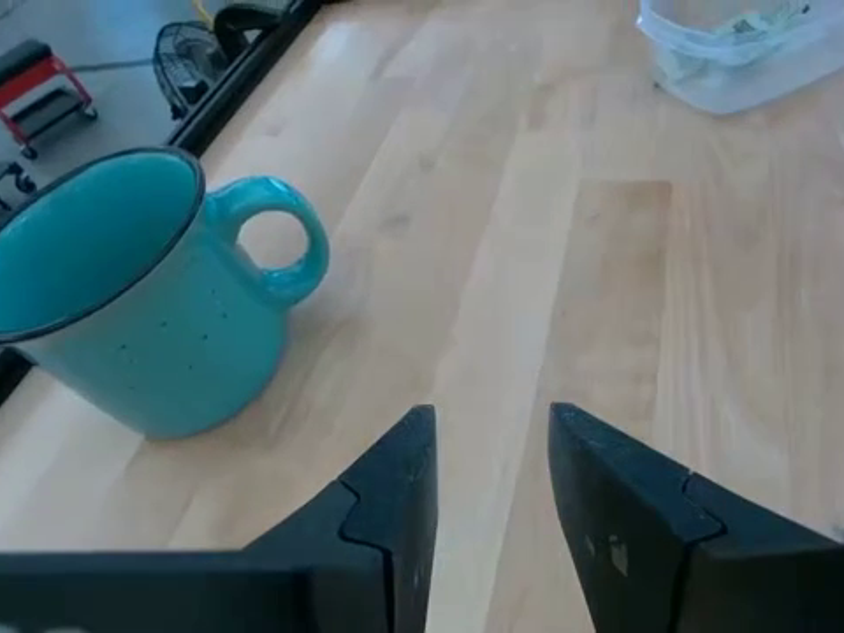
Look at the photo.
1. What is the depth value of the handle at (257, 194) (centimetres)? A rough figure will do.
From where the picture was taken, the handle at (257, 194) is about 25 cm away.
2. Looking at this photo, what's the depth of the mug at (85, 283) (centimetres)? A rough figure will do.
From where the picture was taken, the mug at (85, 283) is about 27 cm away.
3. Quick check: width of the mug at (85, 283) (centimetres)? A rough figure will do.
In reality, the mug at (85, 283) is 13 cm wide.
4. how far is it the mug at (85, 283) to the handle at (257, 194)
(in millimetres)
The distance separating the mug at (85, 283) and the handle at (257, 194) is roughly 101 mm.
